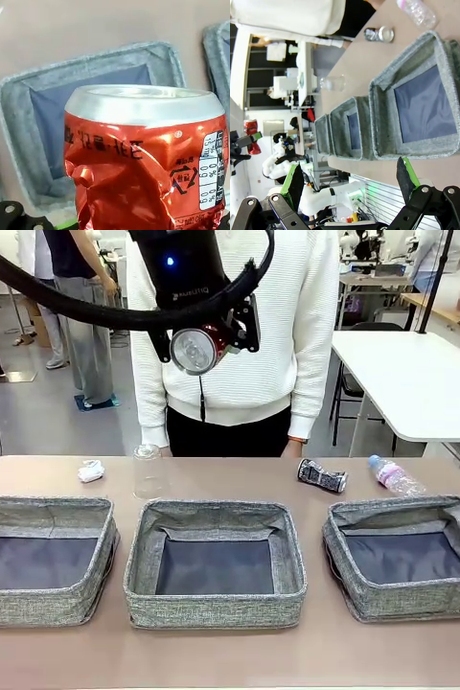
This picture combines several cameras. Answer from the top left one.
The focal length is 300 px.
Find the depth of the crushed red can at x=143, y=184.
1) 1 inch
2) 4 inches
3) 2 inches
2
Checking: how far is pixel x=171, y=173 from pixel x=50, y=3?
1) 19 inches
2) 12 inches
1
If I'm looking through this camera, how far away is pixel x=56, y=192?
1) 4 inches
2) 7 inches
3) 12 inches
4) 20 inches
4
